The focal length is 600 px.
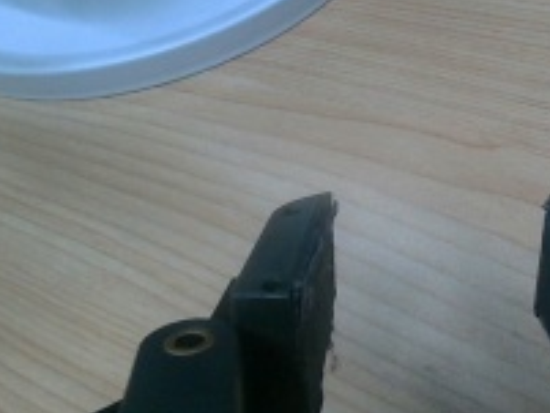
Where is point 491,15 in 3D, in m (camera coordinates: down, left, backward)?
(-0.067, -0.075, -0.198)

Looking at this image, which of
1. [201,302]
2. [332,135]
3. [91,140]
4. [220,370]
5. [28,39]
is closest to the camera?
[220,370]

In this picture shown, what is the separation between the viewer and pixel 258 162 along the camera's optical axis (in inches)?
7.23

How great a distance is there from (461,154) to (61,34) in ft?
0.507

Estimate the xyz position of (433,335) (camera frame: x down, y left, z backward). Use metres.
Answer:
(0.030, -0.037, -0.135)

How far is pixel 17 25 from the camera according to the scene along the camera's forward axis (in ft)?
0.808

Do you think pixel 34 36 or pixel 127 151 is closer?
pixel 127 151

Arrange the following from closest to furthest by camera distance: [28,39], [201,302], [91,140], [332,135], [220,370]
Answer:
1. [220,370]
2. [201,302]
3. [332,135]
4. [91,140]
5. [28,39]

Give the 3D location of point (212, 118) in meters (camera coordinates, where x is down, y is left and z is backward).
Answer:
(-0.028, 0.019, -0.201)

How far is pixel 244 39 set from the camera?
215mm

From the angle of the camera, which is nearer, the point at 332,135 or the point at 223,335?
the point at 223,335

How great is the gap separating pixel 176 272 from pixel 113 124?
70mm

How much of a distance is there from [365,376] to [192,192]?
79mm

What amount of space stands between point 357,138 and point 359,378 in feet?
0.248

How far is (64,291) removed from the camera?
0.568 ft

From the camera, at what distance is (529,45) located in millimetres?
185

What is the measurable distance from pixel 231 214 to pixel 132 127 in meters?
0.056

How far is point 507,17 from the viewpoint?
195 millimetres

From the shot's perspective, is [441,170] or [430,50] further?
[430,50]

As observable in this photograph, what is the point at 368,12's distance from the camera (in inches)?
8.51

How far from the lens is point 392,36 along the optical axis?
0.204m

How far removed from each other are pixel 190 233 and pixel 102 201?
3.4cm

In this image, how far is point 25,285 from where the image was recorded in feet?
0.585
